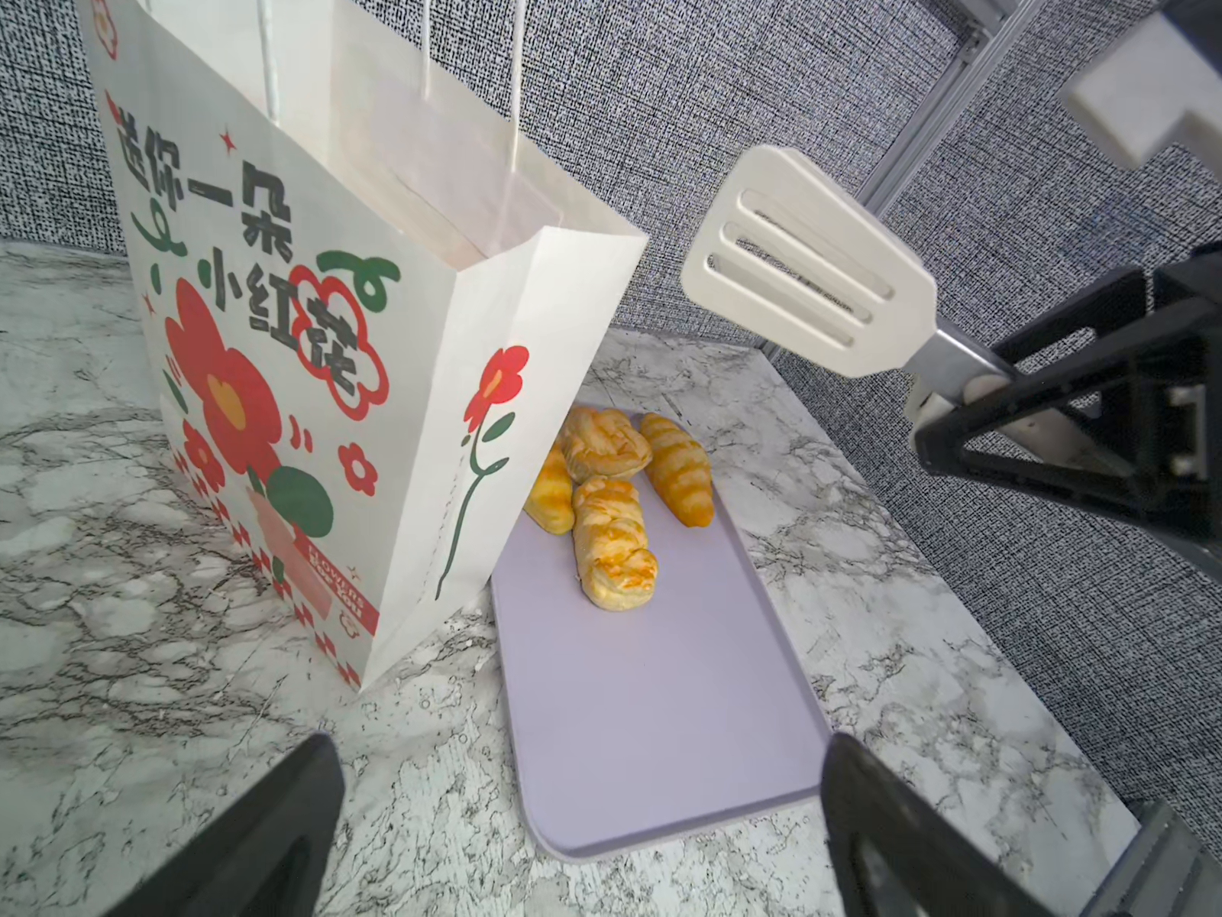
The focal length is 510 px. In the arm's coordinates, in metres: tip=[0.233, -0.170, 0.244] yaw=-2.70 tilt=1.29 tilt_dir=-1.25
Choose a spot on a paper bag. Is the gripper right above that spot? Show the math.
Paper bag: at (379, 288)
Where the gripper would land: below the picture
Offset right in the picture ≈ -0.065 m
Offset up in the picture ≈ 0.115 m
Picture right, in the arm's axes = (cos(yaw), sin(yaw)) = (cos(-2.70), sin(-2.70)) = (-0.904, -0.427)
Picture up, in the arm's axes = (-sin(yaw), cos(yaw)) = (0.427, -0.904)
Move = offset right × picture right + offset up × picture up = -0.065 × (-0.904, -0.427) + 0.115 × (0.427, -0.904) = (0.108, -0.076) m
New position = tip + move = (0.233, -0.170) + (0.108, -0.076) = (0.341, -0.246) m
Length of the move = √(0.108² + (-0.076)²) = 0.132 m
Lined up (within 0.02 m)? 0.132 ≥ 0.02, so no
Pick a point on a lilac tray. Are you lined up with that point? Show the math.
Lilac tray: at (669, 727)
Where the gripper would land: below the picture
Offset right in the picture ≈ 0.176 m
Offset up in the picture ≈ 0.113 m
Picture right, in the arm's axes = (cos(yaw), sin(yaw)) = (cos(-2.70), sin(-2.70)) = (-0.904, -0.427)
Picture up, in the arm's axes = (-sin(yaw), cos(yaw)) = (0.427, -0.904)
Move = offset right × picture right + offset up × picture up = 0.176 × (-0.904, -0.427) + 0.113 × (0.427, -0.904) = (-0.111, -0.177) m
New position = tip + move = (0.233, -0.170) + (-0.111, -0.177) = (0.122, -0.347) m
Length of the move = √((-0.111)² + (-0.177)²) = 0.209 m
Lined up (within 0.02 m)? 0.209 ≥ 0.02, so no
